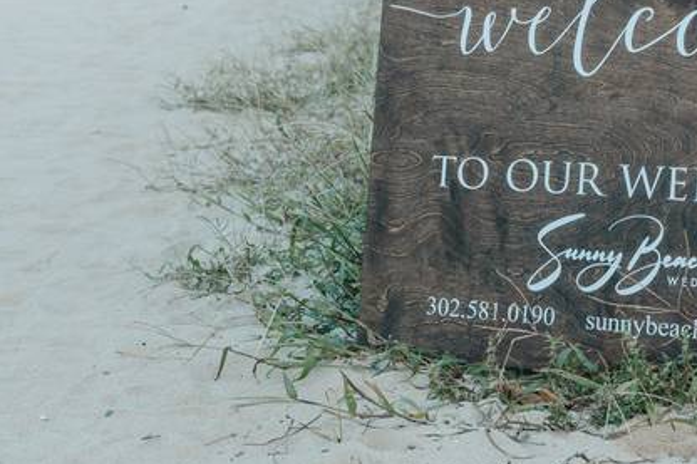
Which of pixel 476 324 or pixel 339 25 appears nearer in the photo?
pixel 476 324

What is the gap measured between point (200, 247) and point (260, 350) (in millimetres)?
790

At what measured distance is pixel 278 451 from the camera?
8.58ft

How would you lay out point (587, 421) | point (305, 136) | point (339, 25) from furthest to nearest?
point (339, 25) > point (305, 136) > point (587, 421)

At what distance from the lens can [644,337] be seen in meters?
2.73

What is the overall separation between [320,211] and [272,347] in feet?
2.05

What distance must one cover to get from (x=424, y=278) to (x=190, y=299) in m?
0.90

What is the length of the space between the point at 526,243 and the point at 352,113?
1.78 m

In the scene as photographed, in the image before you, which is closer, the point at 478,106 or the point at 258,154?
the point at 478,106

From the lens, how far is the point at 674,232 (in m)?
2.73

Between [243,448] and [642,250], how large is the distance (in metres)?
0.85

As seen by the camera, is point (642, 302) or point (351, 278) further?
point (351, 278)

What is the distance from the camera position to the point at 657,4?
9.01 ft

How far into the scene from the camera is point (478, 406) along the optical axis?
2693 millimetres

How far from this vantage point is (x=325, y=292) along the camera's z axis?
3267mm

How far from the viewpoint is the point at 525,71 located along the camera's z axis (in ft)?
9.33

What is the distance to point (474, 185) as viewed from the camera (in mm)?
2870

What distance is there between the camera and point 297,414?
9.08ft

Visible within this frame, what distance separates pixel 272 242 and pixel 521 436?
145cm

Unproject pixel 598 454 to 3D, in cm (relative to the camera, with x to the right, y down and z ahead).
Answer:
(43, 38, 247)

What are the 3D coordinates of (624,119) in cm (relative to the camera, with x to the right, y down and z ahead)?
(55, -22, 277)

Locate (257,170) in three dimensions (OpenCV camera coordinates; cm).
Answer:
(-30, -20, 458)

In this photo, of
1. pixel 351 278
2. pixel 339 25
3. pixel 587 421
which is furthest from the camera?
pixel 339 25
